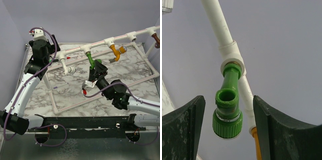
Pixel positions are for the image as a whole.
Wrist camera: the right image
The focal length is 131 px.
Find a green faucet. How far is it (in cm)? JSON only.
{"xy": [228, 110], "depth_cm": 11.3}
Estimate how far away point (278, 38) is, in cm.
61.0
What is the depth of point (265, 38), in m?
0.615
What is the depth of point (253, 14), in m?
0.601
